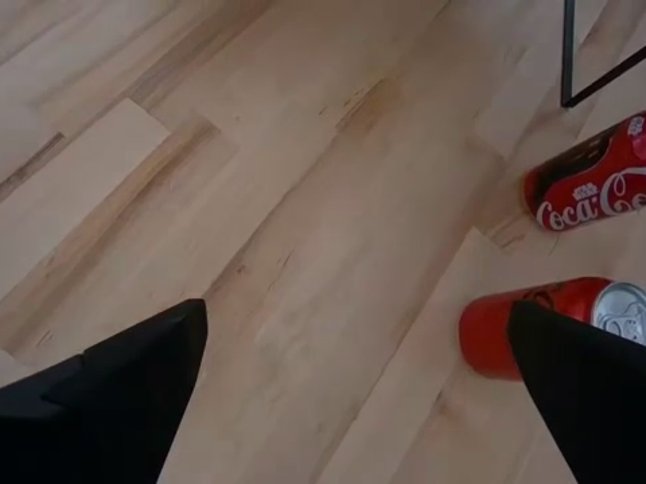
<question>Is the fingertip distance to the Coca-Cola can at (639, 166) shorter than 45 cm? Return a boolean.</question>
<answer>true</answer>
